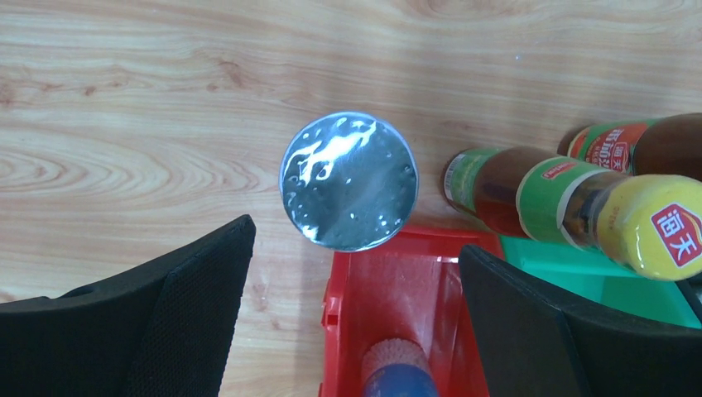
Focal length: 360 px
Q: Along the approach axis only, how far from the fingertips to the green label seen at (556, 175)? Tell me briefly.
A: 0.024 m along the approach axis.
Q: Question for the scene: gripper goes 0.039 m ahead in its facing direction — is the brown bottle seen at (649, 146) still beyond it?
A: yes
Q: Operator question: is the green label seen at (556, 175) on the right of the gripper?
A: yes
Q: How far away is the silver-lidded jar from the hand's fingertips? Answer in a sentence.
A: It's 0.027 m.
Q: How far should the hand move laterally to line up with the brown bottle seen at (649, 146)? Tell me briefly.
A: Just about 0.166 m to the right.
